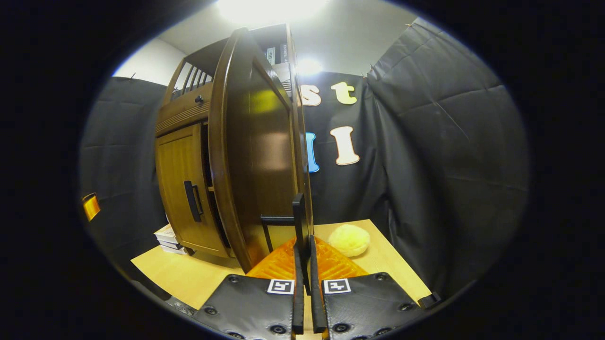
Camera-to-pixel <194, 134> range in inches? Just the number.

13.8

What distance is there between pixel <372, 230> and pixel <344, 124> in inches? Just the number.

32.7

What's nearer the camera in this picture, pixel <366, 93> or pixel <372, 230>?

pixel <372, 230>

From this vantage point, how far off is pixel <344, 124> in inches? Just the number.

41.3

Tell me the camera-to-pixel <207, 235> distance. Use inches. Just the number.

15.4

